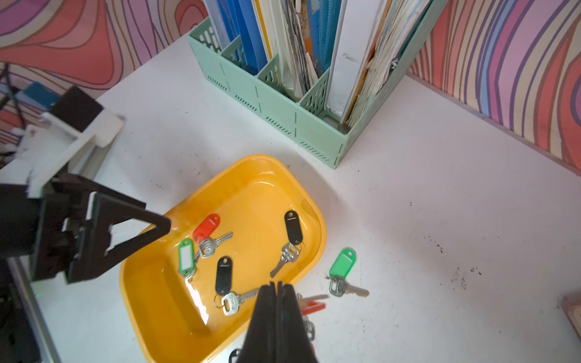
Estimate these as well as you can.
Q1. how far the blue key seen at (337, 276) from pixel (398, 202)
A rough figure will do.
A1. This photo doesn't show any blue key.

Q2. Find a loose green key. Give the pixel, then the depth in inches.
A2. (343, 266), 11 inches

